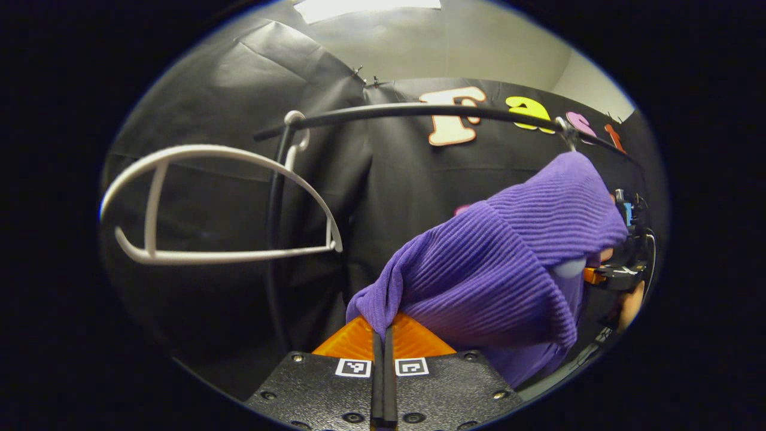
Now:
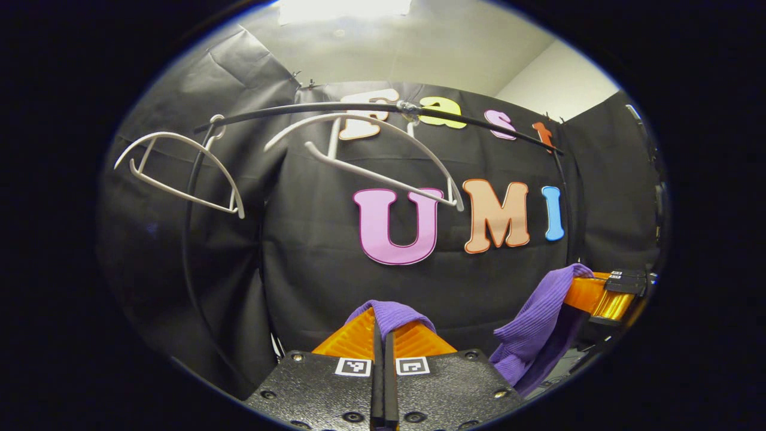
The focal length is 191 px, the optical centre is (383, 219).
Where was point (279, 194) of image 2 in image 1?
[368, 213]
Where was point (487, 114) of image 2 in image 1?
[568, 116]
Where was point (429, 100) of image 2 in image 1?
[514, 100]
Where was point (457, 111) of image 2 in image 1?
[544, 114]
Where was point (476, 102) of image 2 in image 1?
[554, 102]
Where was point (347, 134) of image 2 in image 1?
[439, 138]
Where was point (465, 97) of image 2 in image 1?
[543, 96]
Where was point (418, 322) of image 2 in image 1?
on the gripper
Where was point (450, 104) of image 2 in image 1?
[535, 105]
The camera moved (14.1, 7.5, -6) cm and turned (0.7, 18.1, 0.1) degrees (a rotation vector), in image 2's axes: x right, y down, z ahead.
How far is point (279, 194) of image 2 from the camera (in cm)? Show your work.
Match in image 1: (368, 213)
Lens distortion: too large to triangulate
Depth ≈ 58.3 cm
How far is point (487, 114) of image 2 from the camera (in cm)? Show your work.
Match in image 1: (568, 116)
Lens distortion: too large to triangulate
Depth ≈ 71.2 cm
